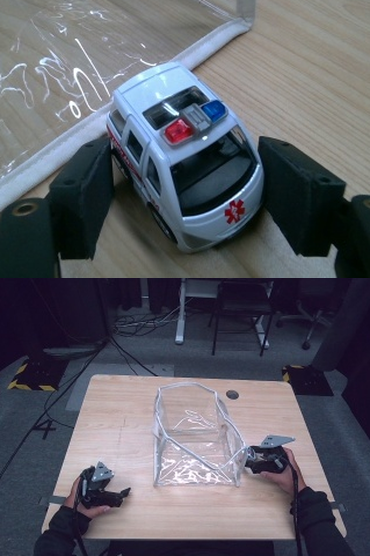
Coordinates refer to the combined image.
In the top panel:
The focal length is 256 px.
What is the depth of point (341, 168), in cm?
11.2
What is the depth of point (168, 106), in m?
0.081
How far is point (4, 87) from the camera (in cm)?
13.6
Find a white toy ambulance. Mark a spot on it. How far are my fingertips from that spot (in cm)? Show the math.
Where the fingertips would meet: at (183, 151), depth ~ 11.2 cm
White toy ambulance: at (185, 155), depth ~ 7.2 cm
Forward = object depth - fingertip depth = 7.2 - 11.2 = -4.0 cm
Right of the fingertips ~ -0.3 cm
Down from the fingertips ~ -0.1 cm
Total distance = sqrt(forward**2 + right**2 + down**2) = sqrt((-4.0)**2 + (-0.3)**2 + (-0.1)**2) = 4.0 cm
